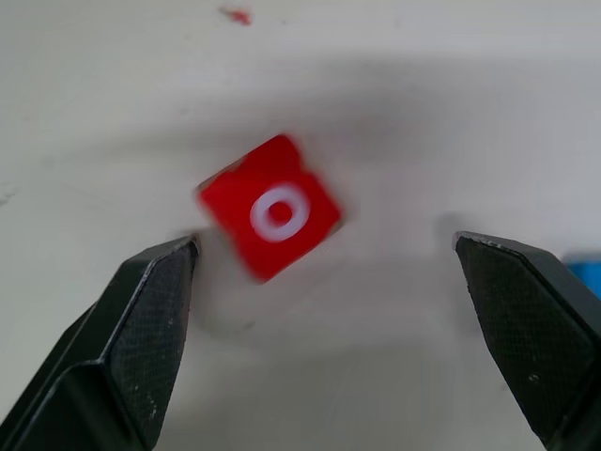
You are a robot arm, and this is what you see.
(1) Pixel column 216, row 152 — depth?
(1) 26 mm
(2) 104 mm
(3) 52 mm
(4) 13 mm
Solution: (2)
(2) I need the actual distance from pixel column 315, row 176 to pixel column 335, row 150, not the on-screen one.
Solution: 11 mm.
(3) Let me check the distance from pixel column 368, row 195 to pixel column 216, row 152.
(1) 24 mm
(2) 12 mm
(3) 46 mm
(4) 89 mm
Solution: (3)
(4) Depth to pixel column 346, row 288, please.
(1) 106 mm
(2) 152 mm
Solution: (1)
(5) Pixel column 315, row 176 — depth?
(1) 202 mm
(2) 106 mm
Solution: (2)
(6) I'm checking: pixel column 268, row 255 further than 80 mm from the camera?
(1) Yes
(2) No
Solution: (1)
